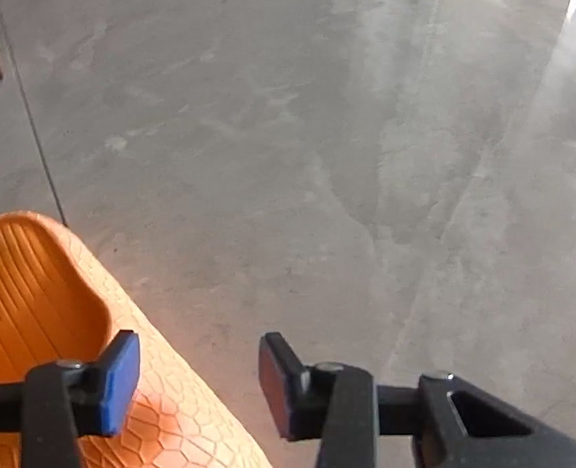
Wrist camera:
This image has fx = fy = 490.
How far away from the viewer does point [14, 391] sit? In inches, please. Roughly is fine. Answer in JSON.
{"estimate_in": 3}
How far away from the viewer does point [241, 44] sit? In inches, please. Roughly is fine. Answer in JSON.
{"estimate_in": 19}
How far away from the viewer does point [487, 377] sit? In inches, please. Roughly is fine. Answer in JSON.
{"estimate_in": 10}
